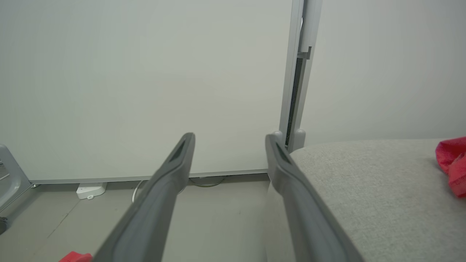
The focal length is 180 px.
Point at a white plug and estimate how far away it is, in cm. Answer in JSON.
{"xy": [90, 189], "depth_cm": 66.3}
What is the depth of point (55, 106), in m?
0.51
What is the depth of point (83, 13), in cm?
41.2
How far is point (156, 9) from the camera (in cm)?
42.0
